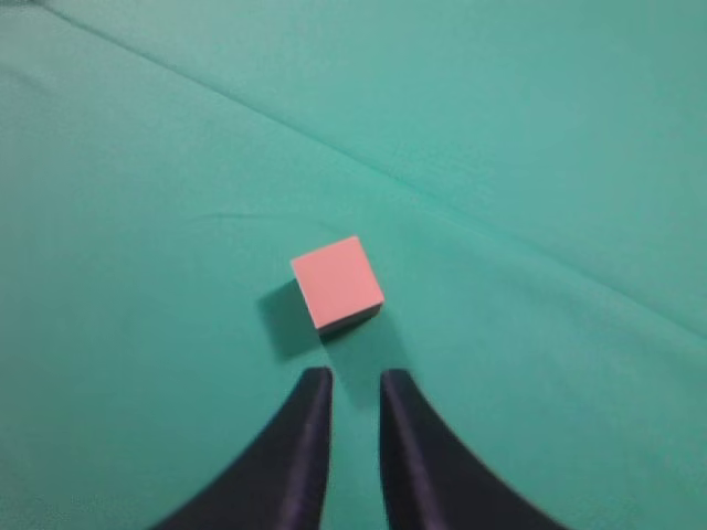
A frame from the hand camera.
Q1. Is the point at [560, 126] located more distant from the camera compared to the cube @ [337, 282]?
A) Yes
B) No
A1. A) Yes

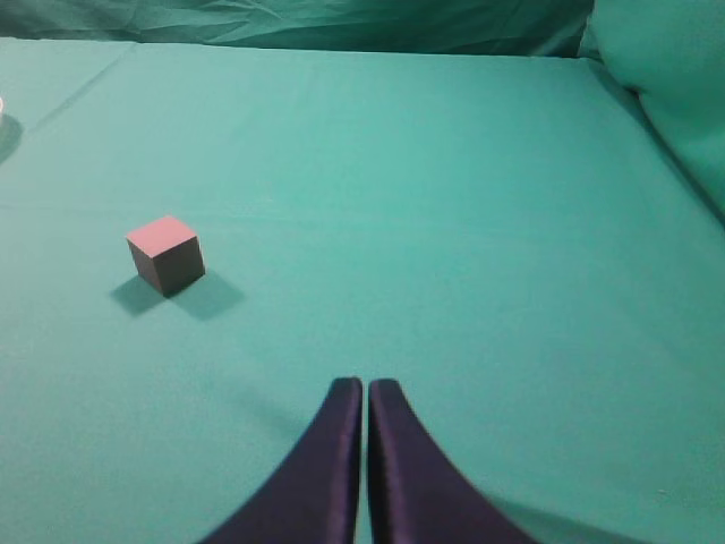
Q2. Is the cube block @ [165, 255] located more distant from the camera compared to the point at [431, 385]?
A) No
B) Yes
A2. B) Yes

